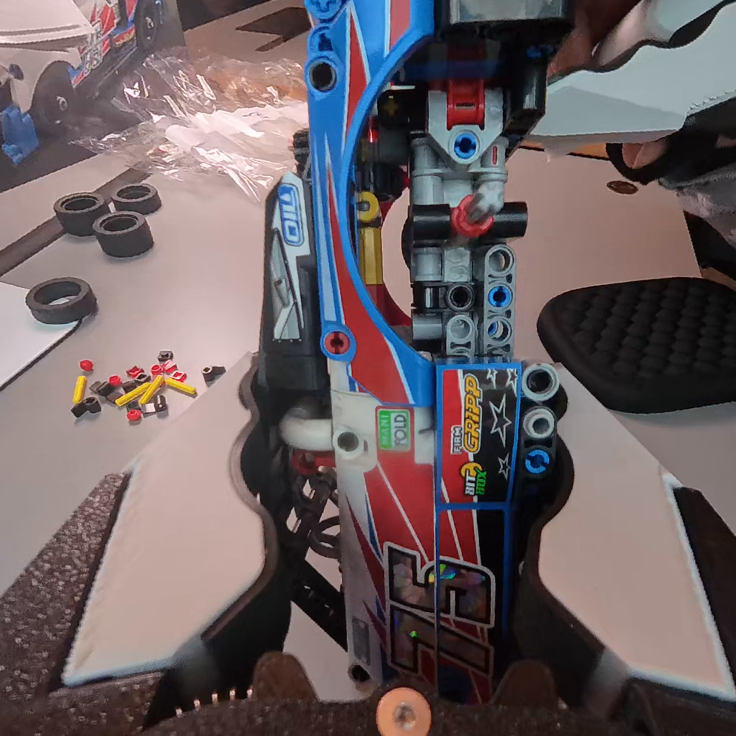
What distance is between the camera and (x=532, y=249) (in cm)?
46.4

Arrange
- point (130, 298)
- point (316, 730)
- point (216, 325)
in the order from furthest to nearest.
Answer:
1. point (130, 298)
2. point (216, 325)
3. point (316, 730)

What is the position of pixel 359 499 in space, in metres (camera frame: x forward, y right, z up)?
(0.097, -0.001, -0.027)

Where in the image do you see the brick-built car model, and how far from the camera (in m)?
(418, 232), 0.093 m

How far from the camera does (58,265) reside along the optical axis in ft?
1.449

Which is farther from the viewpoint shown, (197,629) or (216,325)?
(216,325)

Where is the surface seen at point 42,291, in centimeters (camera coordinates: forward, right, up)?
(38.7, -24.2, 5.5)

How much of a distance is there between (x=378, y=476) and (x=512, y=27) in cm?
8.1

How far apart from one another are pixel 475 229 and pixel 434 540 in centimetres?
6.1

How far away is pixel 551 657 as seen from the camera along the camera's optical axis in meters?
0.065

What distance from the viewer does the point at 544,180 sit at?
22.55 inches

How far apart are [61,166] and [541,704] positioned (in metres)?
0.689

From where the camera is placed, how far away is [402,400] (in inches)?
3.63

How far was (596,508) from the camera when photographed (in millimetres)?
79

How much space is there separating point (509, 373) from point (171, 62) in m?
0.672

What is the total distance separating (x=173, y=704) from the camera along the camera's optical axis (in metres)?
0.059

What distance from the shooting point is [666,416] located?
1.015 ft

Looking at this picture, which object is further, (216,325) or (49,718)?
(216,325)
